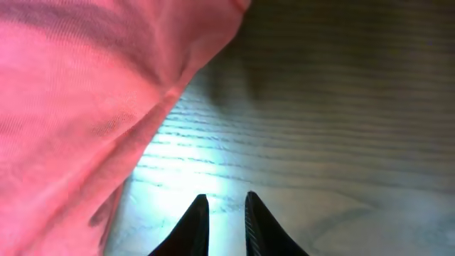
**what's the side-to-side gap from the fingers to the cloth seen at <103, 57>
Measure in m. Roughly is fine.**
0.06 m to the left, more or less.

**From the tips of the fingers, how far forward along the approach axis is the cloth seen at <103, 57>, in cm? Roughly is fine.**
It's 4 cm.

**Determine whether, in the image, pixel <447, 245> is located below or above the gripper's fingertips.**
In the image, pixel <447, 245> is below the gripper's fingertips.

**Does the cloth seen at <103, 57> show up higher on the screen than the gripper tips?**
Yes.

